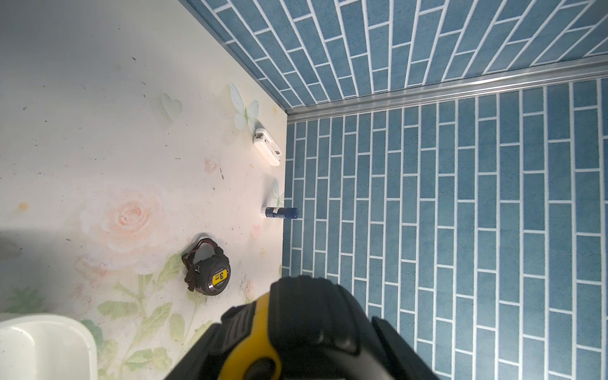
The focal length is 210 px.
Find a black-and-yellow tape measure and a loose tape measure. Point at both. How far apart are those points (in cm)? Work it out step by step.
Black-and-yellow tape measure: at (295, 328), depth ≈ 6.9 cm
Loose tape measure: at (209, 271), depth ≈ 33.9 cm
Offset in the image plane ≈ 15.3 cm
Depth offset = 33.9 - 6.9 = 27.0 cm
Total distance = √(offset in the image plane² + depth offset²) = √(15.3² + 27.0²) = 31.0 cm
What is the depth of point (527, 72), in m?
0.481
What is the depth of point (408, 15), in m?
0.368
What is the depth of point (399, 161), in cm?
58.5
